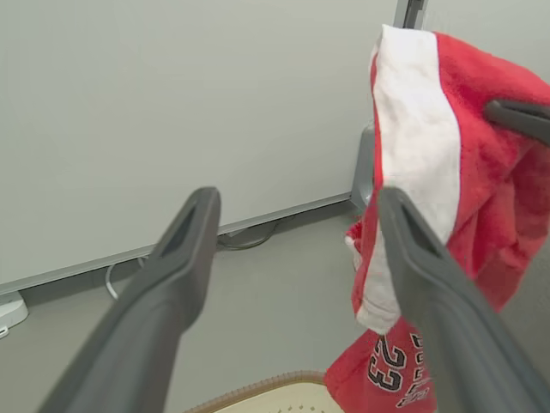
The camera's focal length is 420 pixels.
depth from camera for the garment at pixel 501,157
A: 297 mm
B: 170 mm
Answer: B: 170 mm
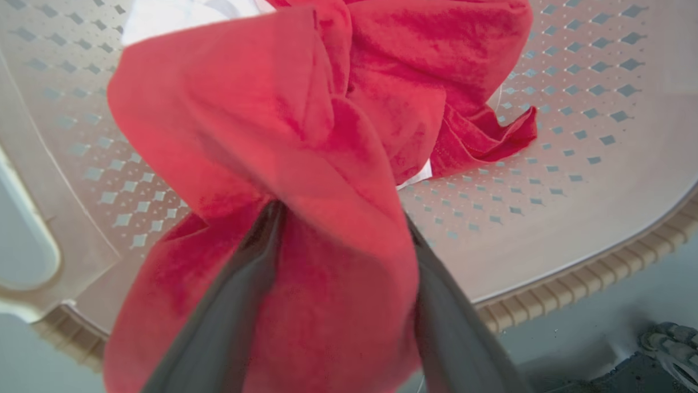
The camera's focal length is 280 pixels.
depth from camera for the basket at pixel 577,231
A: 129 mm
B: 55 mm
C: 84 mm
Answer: A: 129 mm
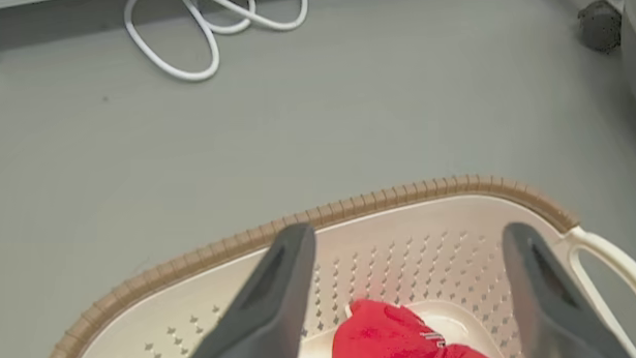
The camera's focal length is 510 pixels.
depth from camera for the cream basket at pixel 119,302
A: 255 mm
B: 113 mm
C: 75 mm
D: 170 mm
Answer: A: 255 mm
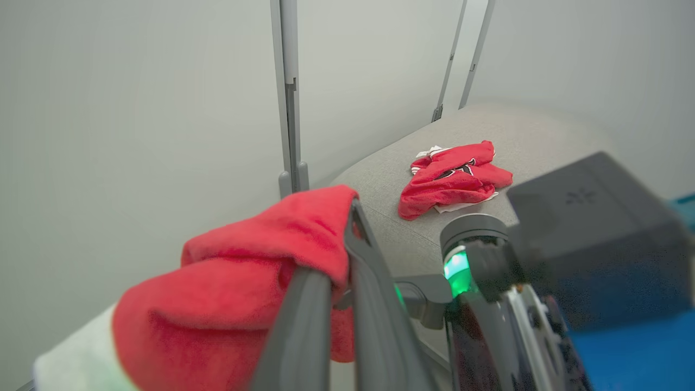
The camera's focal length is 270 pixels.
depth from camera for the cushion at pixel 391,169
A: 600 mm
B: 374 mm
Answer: A: 600 mm
